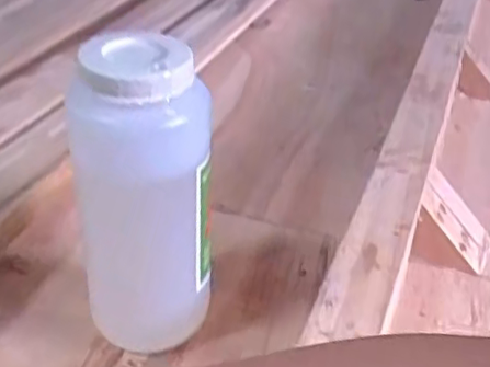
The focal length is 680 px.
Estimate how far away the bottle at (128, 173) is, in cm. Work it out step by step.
Edge pixels: (141, 31), (139, 353)
Physical span ~ 20.9 cm
Apparent span = sqrt((141 - 139)**2 + (353 - 31)**2) = 322 px
Depth = focal length * physical span / apparent span = 680 * 20.9 / 322 = 44.1 cm
